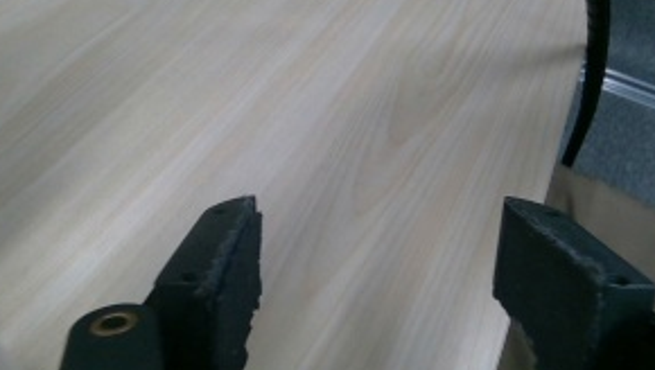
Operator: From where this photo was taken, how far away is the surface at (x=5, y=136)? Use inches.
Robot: That's 8.2 in.
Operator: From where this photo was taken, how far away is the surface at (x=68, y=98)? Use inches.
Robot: That's 8.8 in.
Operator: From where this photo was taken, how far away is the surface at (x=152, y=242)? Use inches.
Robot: That's 7.2 in.
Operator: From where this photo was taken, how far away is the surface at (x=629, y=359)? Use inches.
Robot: That's 2.7 in.
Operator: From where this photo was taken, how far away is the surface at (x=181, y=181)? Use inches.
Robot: That's 7.9 in.
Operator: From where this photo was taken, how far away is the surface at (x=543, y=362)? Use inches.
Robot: That's 3.2 in.
